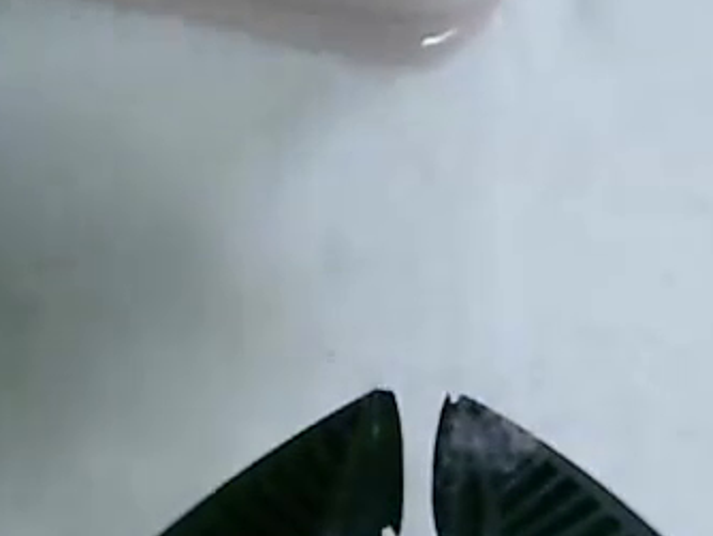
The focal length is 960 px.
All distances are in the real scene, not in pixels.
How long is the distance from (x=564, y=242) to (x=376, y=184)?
35 mm

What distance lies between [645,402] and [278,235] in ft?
0.238

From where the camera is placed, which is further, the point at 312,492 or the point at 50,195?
the point at 50,195

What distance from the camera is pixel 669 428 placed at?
17.1 centimetres

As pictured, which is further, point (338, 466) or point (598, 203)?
point (598, 203)

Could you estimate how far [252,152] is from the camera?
16.5 cm

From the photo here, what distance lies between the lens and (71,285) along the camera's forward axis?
16.1cm

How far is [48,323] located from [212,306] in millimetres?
25

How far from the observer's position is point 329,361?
165mm

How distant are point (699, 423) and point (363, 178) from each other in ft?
0.251

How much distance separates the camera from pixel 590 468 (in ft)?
0.556

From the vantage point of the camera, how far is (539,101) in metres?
0.171

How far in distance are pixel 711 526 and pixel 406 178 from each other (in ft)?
0.282

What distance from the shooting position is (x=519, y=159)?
0.170 m

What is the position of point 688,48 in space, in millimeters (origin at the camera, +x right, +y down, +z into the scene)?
(61, -41, 175)

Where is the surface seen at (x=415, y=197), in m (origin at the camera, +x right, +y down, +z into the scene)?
(0.010, -0.012, 0.168)

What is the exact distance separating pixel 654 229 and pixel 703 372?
0.028 meters

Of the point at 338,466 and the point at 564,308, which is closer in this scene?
the point at 338,466

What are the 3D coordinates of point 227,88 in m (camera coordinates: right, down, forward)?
(-0.021, -0.029, 0.165)

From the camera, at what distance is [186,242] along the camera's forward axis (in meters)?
0.163

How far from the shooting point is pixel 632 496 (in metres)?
0.170
